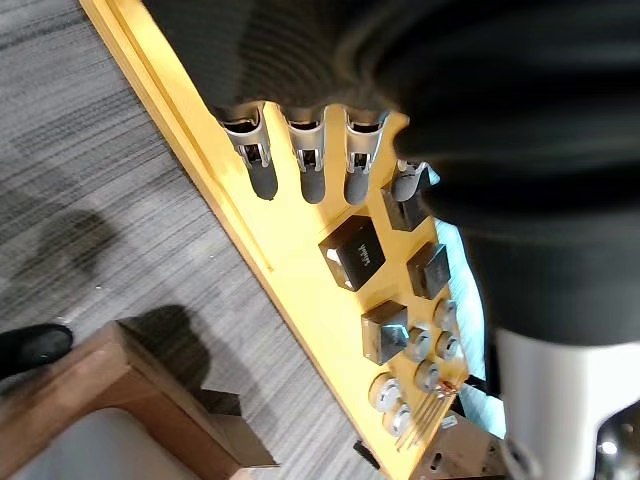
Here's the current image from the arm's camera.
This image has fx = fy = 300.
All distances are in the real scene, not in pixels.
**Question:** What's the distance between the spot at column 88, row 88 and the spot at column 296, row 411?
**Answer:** 0.89 metres.

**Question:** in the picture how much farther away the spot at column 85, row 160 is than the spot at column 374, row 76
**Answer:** 0.43 metres.

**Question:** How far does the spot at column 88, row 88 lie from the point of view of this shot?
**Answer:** 0.48 metres.

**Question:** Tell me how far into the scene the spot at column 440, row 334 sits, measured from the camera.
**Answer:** 0.88 metres.

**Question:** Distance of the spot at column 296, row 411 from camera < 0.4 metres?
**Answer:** No.

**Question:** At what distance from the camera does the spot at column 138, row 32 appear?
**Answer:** 0.32 metres.

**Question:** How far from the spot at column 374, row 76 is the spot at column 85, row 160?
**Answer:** 0.60 metres.

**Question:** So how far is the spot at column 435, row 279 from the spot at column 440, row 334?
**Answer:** 0.23 metres.

